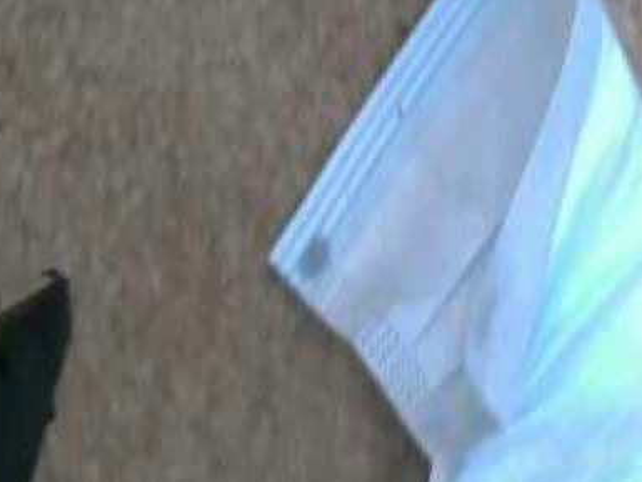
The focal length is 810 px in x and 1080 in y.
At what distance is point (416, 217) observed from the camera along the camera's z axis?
0.198m

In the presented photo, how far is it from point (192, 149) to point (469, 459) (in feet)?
0.276

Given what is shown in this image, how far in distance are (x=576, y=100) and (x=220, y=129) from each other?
0.282 ft

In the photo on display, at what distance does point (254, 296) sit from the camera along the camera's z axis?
0.194 metres

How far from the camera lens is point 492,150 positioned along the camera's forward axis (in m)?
0.199

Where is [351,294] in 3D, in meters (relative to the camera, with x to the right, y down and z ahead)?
(0.007, 0.010, 0.197)

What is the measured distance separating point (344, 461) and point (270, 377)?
0.026 m

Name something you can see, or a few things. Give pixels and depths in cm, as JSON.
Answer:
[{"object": "pale blue mask", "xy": [522, 304], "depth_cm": 19.3}]

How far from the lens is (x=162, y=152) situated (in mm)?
185

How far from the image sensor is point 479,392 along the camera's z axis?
187 millimetres

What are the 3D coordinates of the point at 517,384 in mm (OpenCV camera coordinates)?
(46, 26, 190)

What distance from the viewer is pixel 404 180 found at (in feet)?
0.650

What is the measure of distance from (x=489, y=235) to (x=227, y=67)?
69mm

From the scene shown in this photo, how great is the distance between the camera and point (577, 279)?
0.197 m

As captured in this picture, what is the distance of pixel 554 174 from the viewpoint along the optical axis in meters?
0.198
